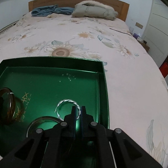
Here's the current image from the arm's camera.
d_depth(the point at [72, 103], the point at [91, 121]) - 5 centimetres
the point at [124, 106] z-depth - 14 centimetres
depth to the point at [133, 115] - 13 centimetres
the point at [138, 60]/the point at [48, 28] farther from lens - The point at [48, 28]
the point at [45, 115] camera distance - 11 centimetres
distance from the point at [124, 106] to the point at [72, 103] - 10 centimetres
